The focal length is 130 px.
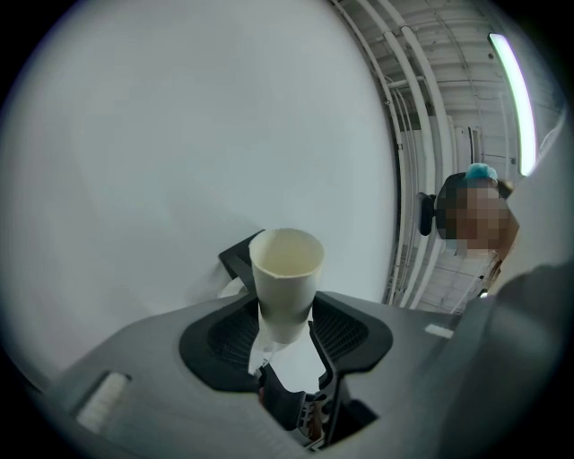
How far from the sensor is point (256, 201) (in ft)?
0.864

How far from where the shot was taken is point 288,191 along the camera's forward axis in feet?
1.016

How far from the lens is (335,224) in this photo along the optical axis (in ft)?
1.515

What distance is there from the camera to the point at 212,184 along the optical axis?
0.208 meters

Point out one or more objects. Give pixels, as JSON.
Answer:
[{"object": "cardboard tube", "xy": [284, 270]}]

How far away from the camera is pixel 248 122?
22.5cm

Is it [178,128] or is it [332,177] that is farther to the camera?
[332,177]

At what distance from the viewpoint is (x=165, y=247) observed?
0.173 m

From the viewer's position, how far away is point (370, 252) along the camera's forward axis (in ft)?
2.646

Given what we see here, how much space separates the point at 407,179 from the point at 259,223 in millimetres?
1659

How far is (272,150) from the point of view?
0.879 ft

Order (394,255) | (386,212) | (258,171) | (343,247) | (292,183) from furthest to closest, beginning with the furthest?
(394,255), (386,212), (343,247), (292,183), (258,171)

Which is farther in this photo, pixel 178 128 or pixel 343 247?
pixel 343 247

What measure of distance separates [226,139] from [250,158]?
0.058m

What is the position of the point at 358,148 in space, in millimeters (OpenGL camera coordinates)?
(326, 369, -526)

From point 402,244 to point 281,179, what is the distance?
1787 mm

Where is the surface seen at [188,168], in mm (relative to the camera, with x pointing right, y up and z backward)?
(-158, 98, -179)

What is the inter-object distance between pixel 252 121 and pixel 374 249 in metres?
1.002
